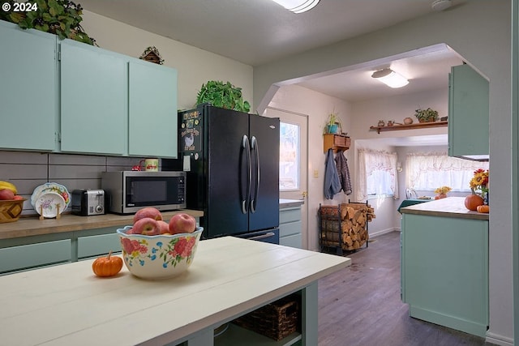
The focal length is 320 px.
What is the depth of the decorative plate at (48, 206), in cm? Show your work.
Edges: (34, 205), (66, 205)
Physical size ≈ 22.1 cm
Size in pixels = 66 - 34 = 32 px
Depth = focal length * physical size / size in pixels = 320 * 22.1 / 32 = 221.0 cm
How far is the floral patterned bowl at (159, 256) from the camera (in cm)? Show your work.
Edges: (116, 231), (202, 231)
Physical size ≈ 26.0 cm
Size in pixels = 202 - 116 = 86 px
Depth = focal length * physical size / size in pixels = 320 * 26.0 / 86 = 96.7 cm
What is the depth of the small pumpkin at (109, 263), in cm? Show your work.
Edges: (91, 264), (123, 264)
Physical size ≈ 10.2 cm
Size in pixels = 123 - 91 = 32 px
Depth = focal length * physical size / size in pixels = 320 * 10.2 / 32 = 102.0 cm
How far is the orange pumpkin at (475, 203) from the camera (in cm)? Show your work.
Edges: (464, 202), (484, 202)
Physical size ≈ 16.4 cm
Size in pixels = 484 - 464 = 20 px
Depth = focal length * physical size / size in pixels = 320 * 16.4 / 20 = 262.4 cm
